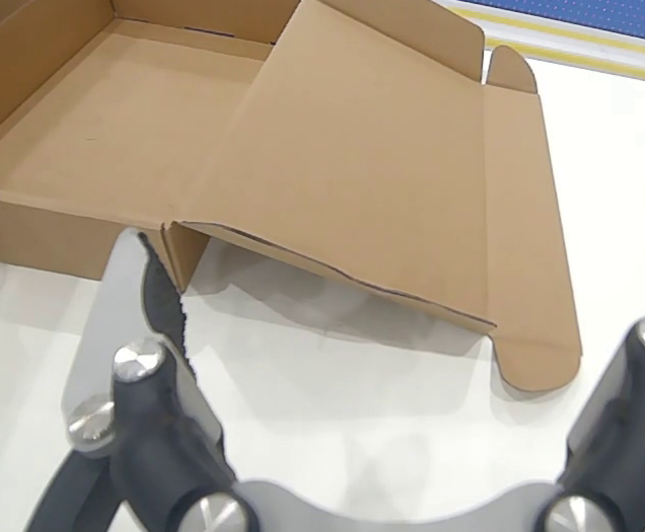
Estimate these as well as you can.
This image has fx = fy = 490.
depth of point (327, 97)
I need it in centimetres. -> 37.7 cm
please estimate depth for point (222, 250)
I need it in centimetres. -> 35.4 cm
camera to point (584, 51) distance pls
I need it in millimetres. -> 2124 mm
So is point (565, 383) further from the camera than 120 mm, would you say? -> Yep
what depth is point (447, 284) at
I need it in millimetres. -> 315 mm
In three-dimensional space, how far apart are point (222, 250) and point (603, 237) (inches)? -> 11.7 in
